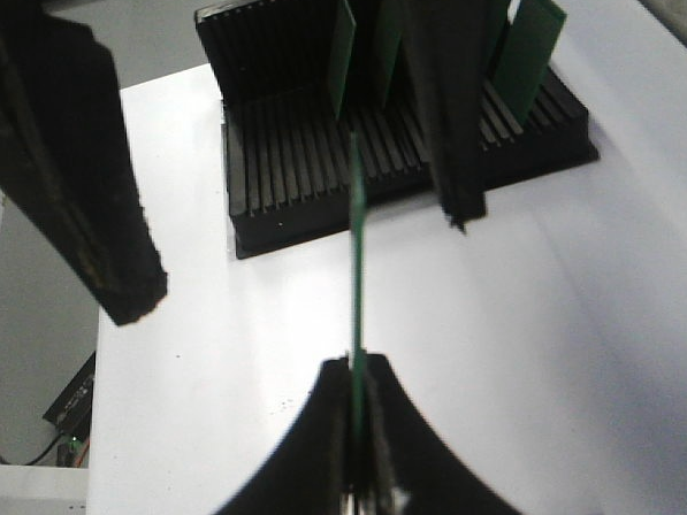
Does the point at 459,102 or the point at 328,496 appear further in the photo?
the point at 459,102

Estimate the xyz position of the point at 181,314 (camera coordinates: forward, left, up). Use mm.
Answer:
(393, 112, -39)

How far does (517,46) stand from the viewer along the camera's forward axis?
390 millimetres

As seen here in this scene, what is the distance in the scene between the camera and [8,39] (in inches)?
4.10

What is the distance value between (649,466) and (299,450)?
0.882ft

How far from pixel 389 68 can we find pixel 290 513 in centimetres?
39.6

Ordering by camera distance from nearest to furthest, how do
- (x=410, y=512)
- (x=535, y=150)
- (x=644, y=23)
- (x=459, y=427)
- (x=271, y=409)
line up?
(x=410, y=512), (x=459, y=427), (x=271, y=409), (x=535, y=150), (x=644, y=23)

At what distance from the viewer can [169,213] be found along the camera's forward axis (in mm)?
454

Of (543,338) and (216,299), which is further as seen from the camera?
(216,299)

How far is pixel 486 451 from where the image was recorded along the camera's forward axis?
30.4cm

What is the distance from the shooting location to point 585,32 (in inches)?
18.89

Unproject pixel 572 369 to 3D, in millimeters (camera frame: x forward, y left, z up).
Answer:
(319, -128, -62)

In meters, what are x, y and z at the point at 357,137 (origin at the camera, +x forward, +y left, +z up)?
(0.415, -0.010, 0.089)

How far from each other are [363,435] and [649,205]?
1.130 ft

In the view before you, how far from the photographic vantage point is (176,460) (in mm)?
334

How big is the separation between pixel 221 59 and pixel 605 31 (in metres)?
0.321

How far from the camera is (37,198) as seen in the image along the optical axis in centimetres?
11.1

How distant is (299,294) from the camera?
384 millimetres

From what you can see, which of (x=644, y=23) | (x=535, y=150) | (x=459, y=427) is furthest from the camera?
(x=644, y=23)

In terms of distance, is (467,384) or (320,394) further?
(467,384)

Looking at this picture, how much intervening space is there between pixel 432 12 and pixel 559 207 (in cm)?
31.5

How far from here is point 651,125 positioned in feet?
1.338

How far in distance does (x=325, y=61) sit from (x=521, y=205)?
0.207 metres
